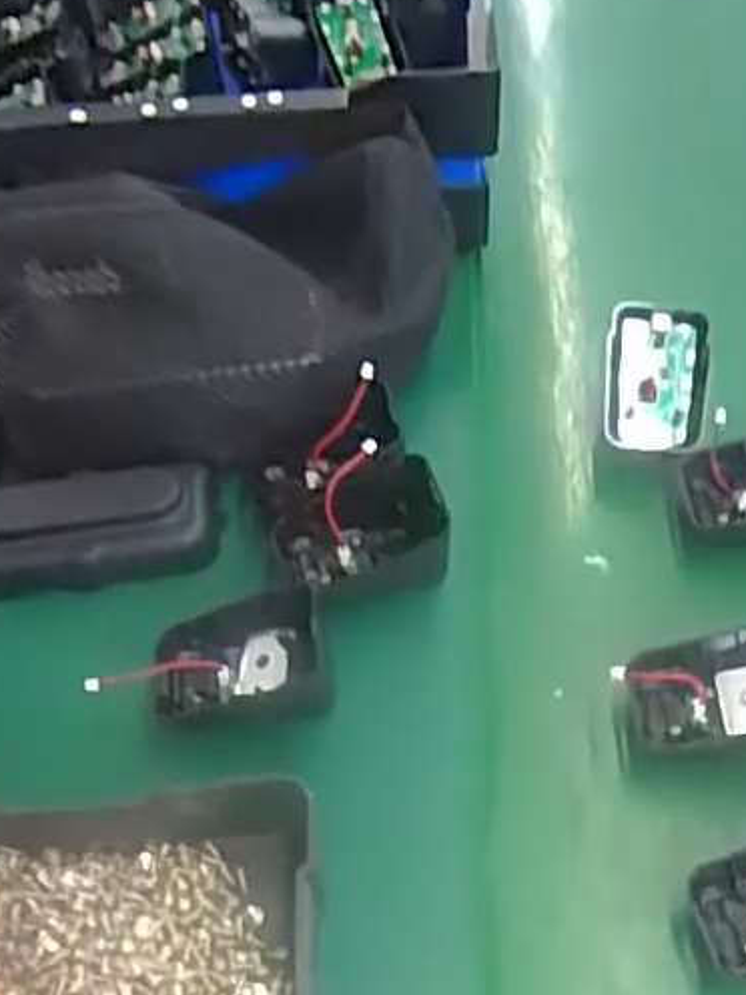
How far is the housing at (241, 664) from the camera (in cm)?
43.9
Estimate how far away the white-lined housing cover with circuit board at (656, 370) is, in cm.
51.3
